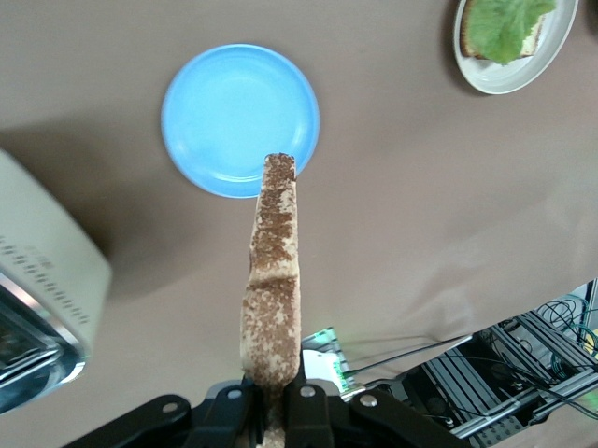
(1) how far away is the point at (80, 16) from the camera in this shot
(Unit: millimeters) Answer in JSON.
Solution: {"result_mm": 386}
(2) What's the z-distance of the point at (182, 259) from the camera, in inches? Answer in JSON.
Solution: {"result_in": 22.1}
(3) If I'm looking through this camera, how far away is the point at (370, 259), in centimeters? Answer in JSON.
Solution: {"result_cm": 67.2}
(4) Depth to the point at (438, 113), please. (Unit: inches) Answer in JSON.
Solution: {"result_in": 22.3}
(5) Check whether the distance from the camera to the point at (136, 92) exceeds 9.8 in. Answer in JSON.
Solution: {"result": true}
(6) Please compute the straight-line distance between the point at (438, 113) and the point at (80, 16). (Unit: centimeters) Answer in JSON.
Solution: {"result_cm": 48.9}
